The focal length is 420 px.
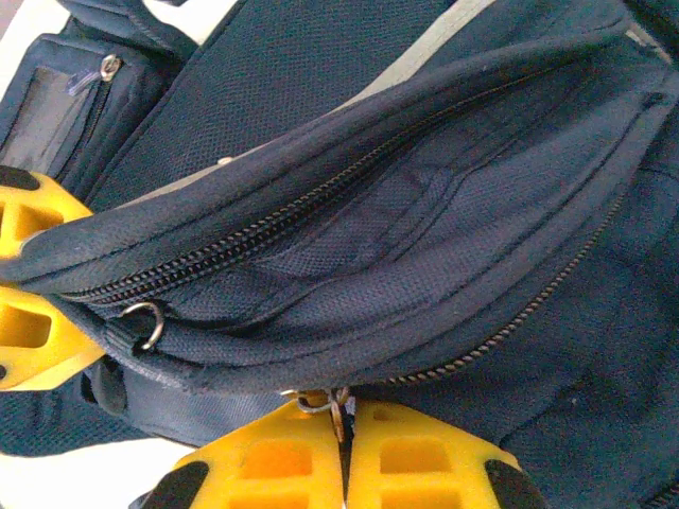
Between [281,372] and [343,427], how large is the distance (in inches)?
0.58

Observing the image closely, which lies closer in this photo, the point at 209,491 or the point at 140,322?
the point at 209,491

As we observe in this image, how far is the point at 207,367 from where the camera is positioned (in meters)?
0.083

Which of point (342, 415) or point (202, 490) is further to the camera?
point (342, 415)

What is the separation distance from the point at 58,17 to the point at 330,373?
1.732ft

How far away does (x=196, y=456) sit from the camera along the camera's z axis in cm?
6.5

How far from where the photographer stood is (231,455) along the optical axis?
6.5 cm

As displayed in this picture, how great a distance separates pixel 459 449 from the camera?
6.7 centimetres

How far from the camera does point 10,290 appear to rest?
103mm

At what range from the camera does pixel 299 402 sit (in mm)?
82

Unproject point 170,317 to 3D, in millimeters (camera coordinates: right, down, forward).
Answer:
(-38, 13, 94)

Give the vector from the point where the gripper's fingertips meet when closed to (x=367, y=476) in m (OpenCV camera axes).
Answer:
(0.003, -0.004, -0.033)

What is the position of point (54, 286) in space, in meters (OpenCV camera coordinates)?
(-0.064, 0.006, 0.093)

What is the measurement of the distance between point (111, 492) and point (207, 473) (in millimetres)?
260

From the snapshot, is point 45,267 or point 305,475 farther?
point 45,267

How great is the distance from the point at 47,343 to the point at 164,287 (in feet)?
0.142

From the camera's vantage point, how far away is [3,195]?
0.111 meters

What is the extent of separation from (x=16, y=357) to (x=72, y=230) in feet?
0.132

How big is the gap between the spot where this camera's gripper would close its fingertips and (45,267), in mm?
75

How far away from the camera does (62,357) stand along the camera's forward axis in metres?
0.110

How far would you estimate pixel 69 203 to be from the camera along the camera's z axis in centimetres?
12.0

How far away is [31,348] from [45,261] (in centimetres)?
3.6

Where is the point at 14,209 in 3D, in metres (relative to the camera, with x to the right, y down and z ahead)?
(-0.087, -0.013, 0.111)
